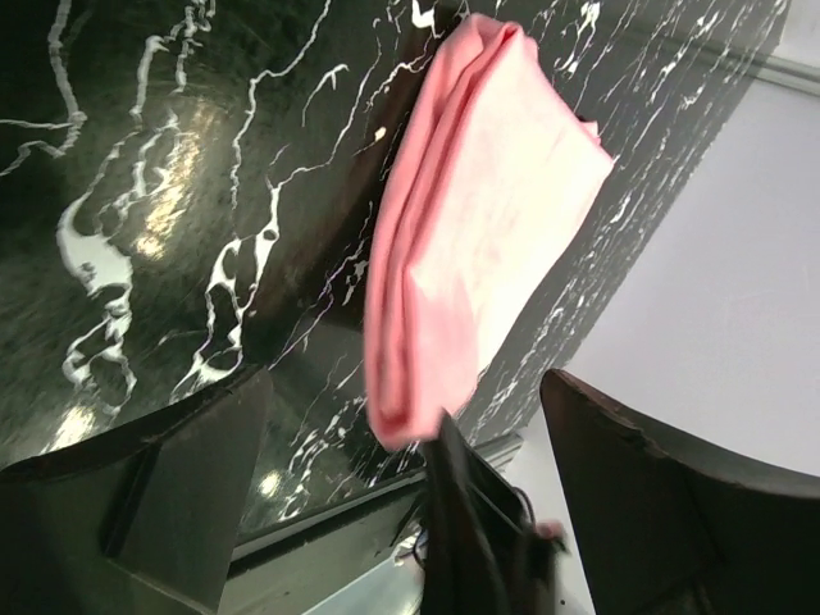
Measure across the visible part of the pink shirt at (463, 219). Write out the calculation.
Real span ~ 18.6 cm
Opposite edges: (367, 395), (544, 74)
Span in pixels = sqrt((544 - 367)**2 + (395 - 74)**2) = 367 px
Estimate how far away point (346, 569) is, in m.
0.522
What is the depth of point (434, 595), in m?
0.245
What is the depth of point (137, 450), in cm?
8.0
